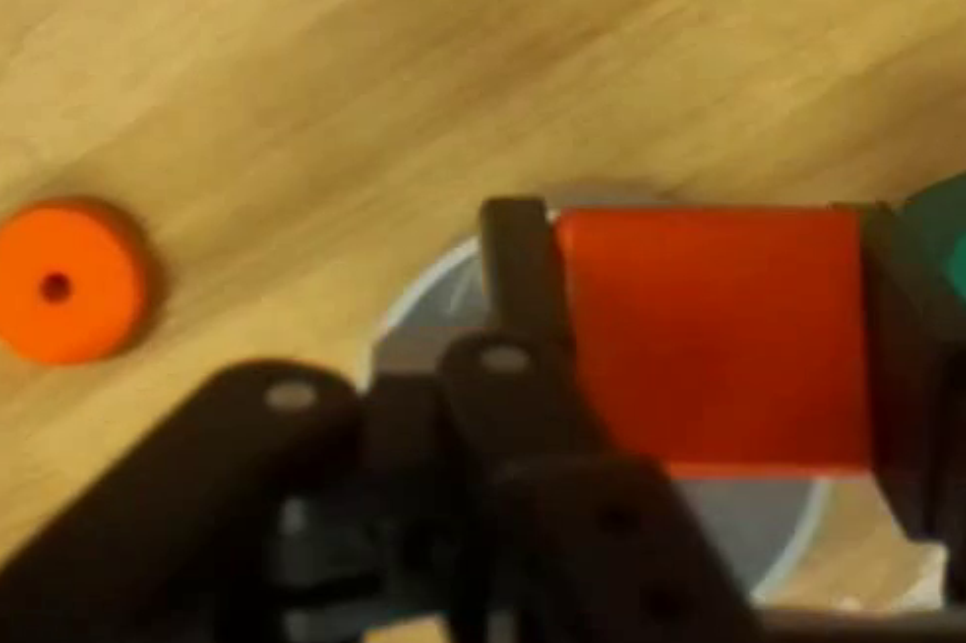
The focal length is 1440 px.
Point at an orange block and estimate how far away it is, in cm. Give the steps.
Pixel: (711, 292)
Edge pixels: (713, 209), (713, 474)
Size in the image = 474 - 209 = 265 px
Real size ≈ 2.9 cm
Distance from the camera = focal length · real size / size in the image = 1440 · 2.9 / 265 = 15.8 cm
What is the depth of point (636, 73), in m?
0.305
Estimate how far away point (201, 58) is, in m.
0.313
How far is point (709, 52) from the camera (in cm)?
30.3
